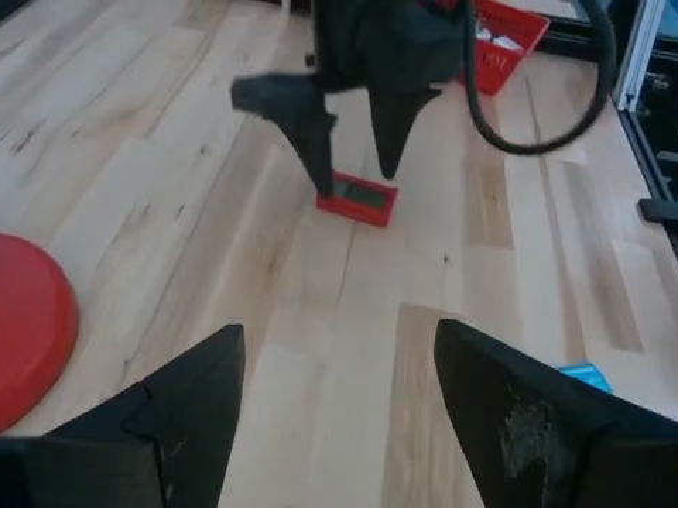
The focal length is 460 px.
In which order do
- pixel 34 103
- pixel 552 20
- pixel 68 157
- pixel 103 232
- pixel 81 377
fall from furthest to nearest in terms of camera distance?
pixel 552 20
pixel 34 103
pixel 68 157
pixel 103 232
pixel 81 377

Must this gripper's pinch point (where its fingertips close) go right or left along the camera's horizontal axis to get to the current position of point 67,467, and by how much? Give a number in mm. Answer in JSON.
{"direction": "left", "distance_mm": 24}

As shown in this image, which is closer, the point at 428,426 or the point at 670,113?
the point at 428,426

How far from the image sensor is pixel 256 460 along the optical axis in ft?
0.829

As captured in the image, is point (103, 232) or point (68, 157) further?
point (68, 157)

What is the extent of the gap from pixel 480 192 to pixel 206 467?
39.3cm

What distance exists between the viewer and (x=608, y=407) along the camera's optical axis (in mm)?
68

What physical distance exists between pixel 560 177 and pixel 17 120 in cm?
51.5

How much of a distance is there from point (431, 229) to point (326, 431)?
0.626ft

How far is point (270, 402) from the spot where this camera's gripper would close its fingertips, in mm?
184

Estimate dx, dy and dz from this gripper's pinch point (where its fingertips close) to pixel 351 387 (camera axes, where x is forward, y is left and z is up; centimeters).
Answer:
(17.9, -0.6, -6.4)

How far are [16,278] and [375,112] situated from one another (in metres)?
0.288

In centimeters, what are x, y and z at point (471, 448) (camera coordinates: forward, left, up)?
(9.2, -2.6, -3.8)

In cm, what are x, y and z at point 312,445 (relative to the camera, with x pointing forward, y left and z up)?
(26.3, 1.5, -11.1)

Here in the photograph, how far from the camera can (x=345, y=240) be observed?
36.5cm

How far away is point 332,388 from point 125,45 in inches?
18.02

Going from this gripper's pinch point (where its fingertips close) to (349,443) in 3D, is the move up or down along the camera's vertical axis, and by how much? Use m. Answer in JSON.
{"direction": "down", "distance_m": 0.091}

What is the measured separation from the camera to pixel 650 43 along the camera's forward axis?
550 millimetres

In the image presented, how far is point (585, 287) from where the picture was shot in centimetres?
37.1

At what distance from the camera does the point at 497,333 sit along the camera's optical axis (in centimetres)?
33.1

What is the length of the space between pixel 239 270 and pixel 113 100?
247mm

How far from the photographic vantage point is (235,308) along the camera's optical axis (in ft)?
1.023

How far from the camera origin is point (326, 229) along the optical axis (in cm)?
37.0

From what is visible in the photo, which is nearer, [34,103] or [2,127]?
[2,127]

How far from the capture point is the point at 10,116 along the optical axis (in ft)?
1.321

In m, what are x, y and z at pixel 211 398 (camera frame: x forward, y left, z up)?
(0.075, 0.022, -0.024)

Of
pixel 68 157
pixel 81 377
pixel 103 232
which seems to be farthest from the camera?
pixel 68 157
